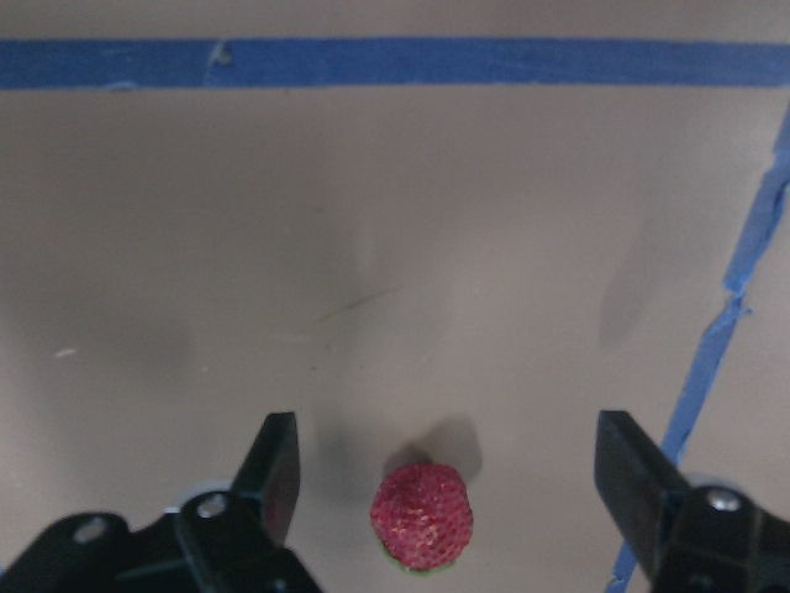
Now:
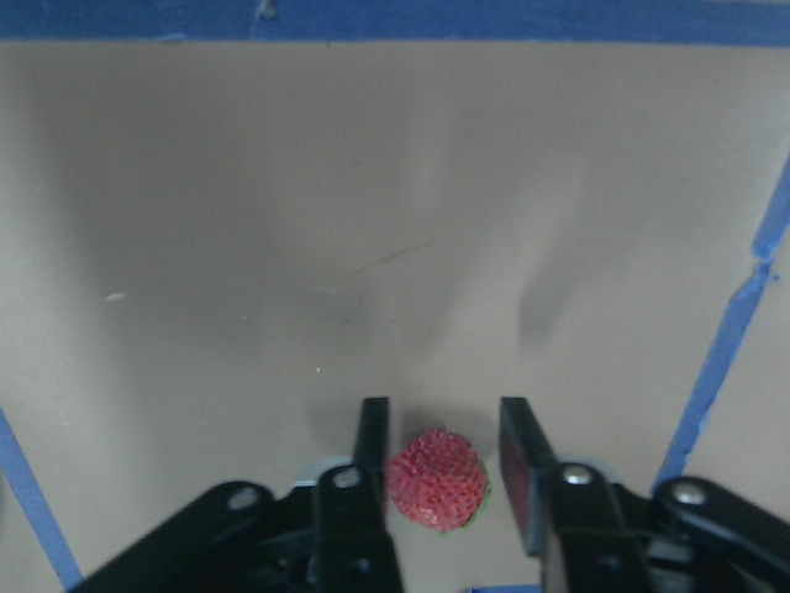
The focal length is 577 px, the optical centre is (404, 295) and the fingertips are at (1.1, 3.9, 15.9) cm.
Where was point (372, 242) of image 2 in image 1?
[338, 289]
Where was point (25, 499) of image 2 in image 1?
out of view
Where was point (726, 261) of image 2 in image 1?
[698, 296]
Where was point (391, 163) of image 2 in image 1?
[356, 210]
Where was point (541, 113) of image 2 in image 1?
[509, 155]
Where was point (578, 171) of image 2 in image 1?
[549, 213]
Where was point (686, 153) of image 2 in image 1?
[656, 193]
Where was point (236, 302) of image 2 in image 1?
[196, 352]
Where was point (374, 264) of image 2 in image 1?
[341, 311]
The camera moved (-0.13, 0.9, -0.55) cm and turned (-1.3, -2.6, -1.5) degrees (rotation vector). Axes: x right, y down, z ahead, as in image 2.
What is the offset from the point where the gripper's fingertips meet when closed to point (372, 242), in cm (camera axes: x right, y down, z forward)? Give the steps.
In image 1: (338, 289)
Lens distortion: small
With the camera's turn undone = (338, 289) rotated by (1.3, 2.6, 1.5) degrees = (365, 275)
Parallax in y = 275 − 242 = 33 px
Pixels from centre = 275 − 295 = -20 px
Depth = (focal length × move down − pixels from centre × move ahead) / parallax = (577 × 0.9 − (-20) × (-0.55)) / 33 = (519.3 − 11) / 33 = 508.3 / 33 = 15.4 cm
Right of the camera = (x − centre x) × depth / focal length = (372 − 404) × 15.4 / 577 = -0.9 cm
Down from the camera = (y − centre y) × depth / focal length = (242 − 295) × 15.4 / 577 = -1.4 cm
Offset = (right, down, depth) − fingertips = (-0.9, -1.4, 15.4) − (1.1, 3.9, 15.9) = (-2.0, -5.3, -0.5) cm
Would the fingertips close on that exact spot? no
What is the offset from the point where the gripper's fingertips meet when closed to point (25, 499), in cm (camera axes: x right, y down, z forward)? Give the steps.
In image 1: out of view, so can't triangulate
Estimated depth ≈ 20.6 cm
Right of the camera = (x − centre x) × depth / focal length = (25 − 404) × 20.6 / 577 = -13.5 cm
Down from the camera = (y − centre y) × depth / focal length = (499 − 295) × 20.6 / 577 = 7.3 cm
Offset = (right, down, depth) − fingertips = (-13.5, 7.3, 20.6) − (1.1, 3.9, 15.9) = (-14.6, 3.4, 4.7) cm
Would the fingertips close on that exact spot? no
